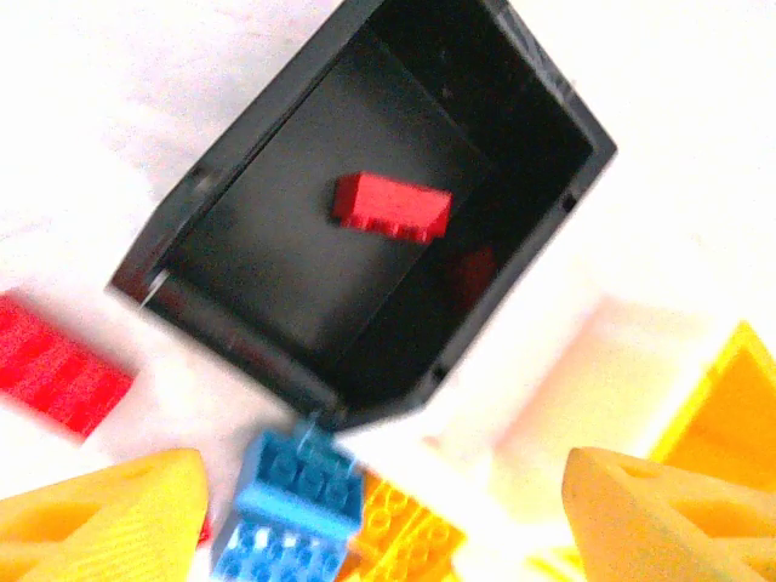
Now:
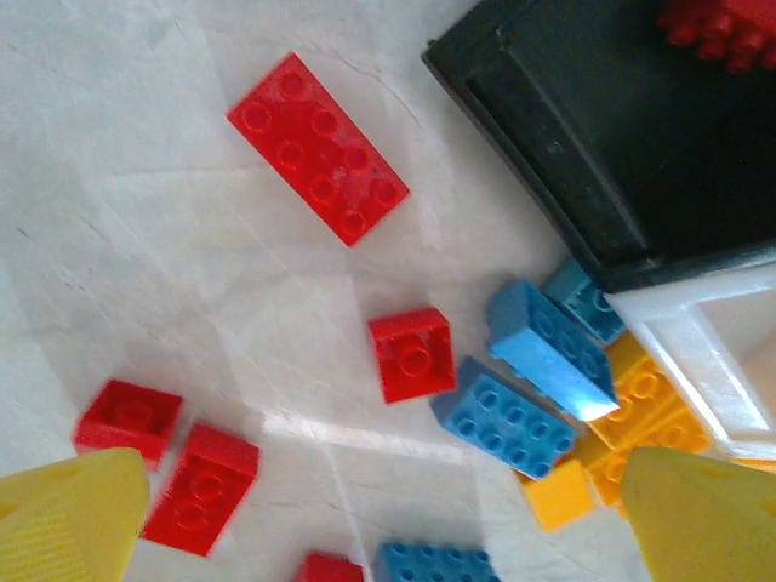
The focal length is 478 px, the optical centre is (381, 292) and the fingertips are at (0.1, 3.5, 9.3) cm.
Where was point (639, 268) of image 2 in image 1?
[335, 419]
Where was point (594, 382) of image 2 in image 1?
[340, 510]
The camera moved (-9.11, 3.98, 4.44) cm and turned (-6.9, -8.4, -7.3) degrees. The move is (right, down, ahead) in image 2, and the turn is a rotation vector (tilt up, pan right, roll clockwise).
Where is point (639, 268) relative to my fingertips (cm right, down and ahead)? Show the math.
In image 1: (335, 419)
Lens distortion: small
Corrected for the turn = (335, 419) rotated by (6.9, 8.4, 7.3) degrees = (394, 356)
Parallax in x = 394 - 639 = -245 px
Pixels from centre = 394 - 381 = 13 px
Depth = (focal length · move right - pixels from centre · move ahead) / parallax = (478 · (-9.11) - 13 · 4.44) / (-245) = (-4354.58 - 57.72) / (-245) = -4412.3 / (-245) = 18.0 cm
Right of the camera = (x - centre x) · depth / focal length = (639 - 381) · 18.0 / 478 = 9.7 cm
Down from the camera = (y - centre y) · depth / focal length = (268 - 292) · 18.0 / 478 = -0.9 cm
From the fingertips = (right, down, depth) - fingertips = (9.7, -0.9, 18.0) - (0.1, 3.5, 9.3) = (9.6, -4.4, 8.7) cm
Would the fingertips close on that exact spot? no
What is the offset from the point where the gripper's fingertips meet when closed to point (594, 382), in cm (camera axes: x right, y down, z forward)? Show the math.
In image 1: (340, 510)
Lens distortion: small
Corrected for the turn = (340, 510) rotated by (6.9, 8.4, 7.3) degrees = (388, 441)
Parallax in x = 388 - 594 = -206 px
Pixels from centre = 388 - 381 = 7 px
Depth = (focal length · move right - pixels from centre · move ahead) / parallax = (478 · (-9.11) - 7 · 4.44) / (-206) = (-4354.58 - 31.08) / (-206) = -4385.66 / (-206) = 21.3 cm
Right of the camera = (x - centre x) · depth / focal length = (594 - 381) · 21.3 / 478 = 9.5 cm
Down from the camera = (y - centre y) · depth / focal length = (382 - 292) · 21.3 / 478 = 4.0 cm
From the fingertips = (right, down, depth) - fingertips = (9.5, 4.0, 21.3) - (0.1, 3.5, 9.3) = (9.4, 0.5, 12.0) cm
Would the fingertips close on that exact spot? no
